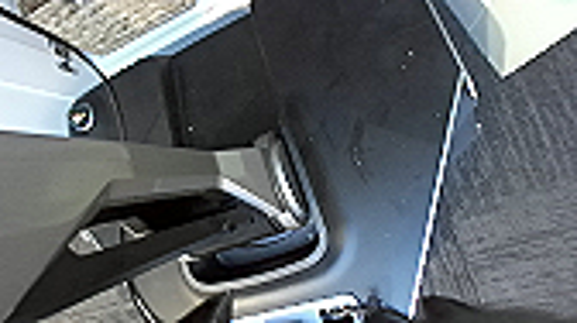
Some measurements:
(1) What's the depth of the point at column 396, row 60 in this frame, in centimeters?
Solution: 39.4
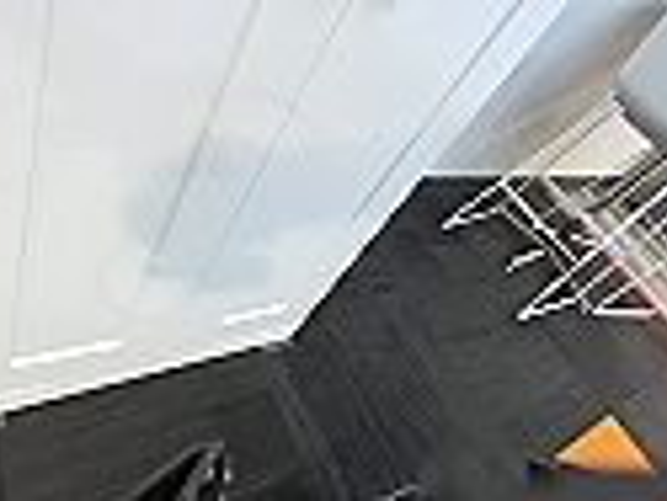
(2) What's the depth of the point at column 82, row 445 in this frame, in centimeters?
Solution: 87.5
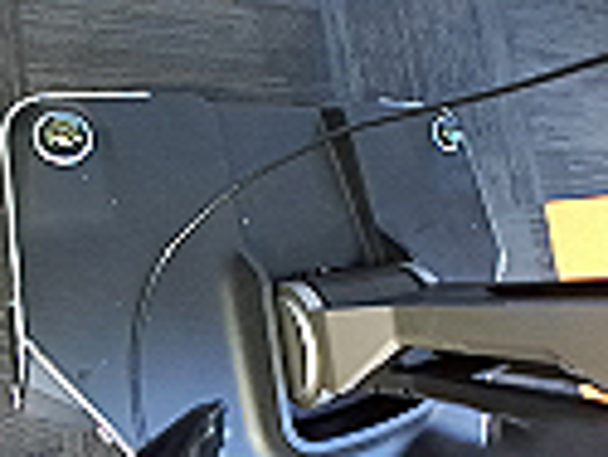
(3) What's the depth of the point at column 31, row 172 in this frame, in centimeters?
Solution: 40.4
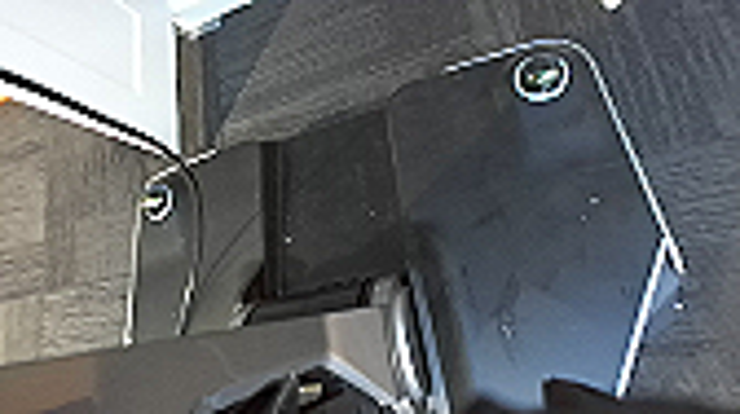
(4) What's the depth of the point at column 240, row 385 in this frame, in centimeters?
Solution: 17.2
